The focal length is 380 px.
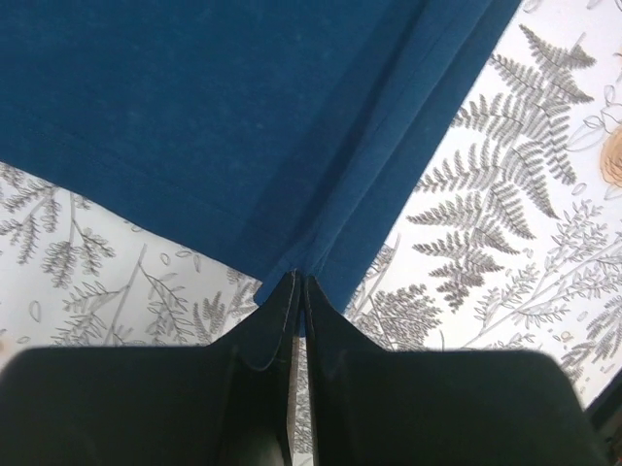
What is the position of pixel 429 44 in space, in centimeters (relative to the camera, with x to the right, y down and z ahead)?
(5.9, -9.1, 17.8)

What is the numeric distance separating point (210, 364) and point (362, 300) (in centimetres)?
19.4

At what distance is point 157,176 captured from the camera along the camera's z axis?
17.9 centimetres

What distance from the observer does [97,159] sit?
173 mm

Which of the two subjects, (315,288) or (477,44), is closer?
(315,288)

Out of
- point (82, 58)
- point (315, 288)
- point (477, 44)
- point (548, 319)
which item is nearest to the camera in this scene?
point (315, 288)

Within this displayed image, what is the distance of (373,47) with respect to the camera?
0.18 metres

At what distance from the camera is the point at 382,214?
203 mm

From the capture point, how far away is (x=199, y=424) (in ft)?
0.10

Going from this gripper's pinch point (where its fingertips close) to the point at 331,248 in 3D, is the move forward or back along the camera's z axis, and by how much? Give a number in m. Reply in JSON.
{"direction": "forward", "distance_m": 0.053}

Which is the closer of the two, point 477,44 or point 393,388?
point 393,388

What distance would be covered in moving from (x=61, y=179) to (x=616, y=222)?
1.021 ft

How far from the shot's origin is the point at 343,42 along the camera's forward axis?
174 millimetres

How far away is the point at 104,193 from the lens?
17.7 cm

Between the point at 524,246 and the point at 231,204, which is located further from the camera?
the point at 524,246

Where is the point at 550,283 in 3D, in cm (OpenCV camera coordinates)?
(15.7, 3.0, 23.9)

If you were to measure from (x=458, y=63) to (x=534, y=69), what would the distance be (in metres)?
0.04

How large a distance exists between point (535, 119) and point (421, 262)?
9.9cm

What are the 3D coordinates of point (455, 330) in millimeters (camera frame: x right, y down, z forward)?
(95, 59, 238)

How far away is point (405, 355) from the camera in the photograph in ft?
0.11

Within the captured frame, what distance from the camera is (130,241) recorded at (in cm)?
18.8

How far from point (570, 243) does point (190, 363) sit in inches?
10.42

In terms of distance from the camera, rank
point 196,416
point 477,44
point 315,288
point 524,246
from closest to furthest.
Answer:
point 196,416 < point 315,288 < point 477,44 < point 524,246

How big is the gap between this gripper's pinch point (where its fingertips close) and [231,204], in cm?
6.2

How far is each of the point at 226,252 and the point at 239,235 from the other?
1.1 cm

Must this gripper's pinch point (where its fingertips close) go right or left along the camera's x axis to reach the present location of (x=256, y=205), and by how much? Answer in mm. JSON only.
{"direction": "left", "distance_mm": 22}

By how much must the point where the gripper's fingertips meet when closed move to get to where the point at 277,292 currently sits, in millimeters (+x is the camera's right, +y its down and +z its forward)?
(-7, 0, -29)
